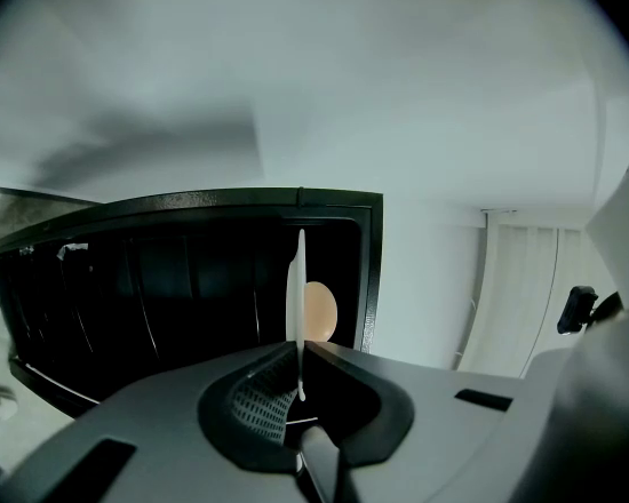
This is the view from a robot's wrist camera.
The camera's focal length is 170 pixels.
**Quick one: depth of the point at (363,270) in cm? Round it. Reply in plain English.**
About 22cm from the camera.

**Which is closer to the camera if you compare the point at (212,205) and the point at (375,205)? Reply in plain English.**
That's the point at (212,205).

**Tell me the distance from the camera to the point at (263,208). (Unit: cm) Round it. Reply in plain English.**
Depth: 18cm.

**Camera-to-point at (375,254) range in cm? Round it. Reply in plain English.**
Roughly 22cm.

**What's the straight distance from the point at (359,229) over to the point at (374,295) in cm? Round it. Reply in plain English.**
Estimated: 9cm.

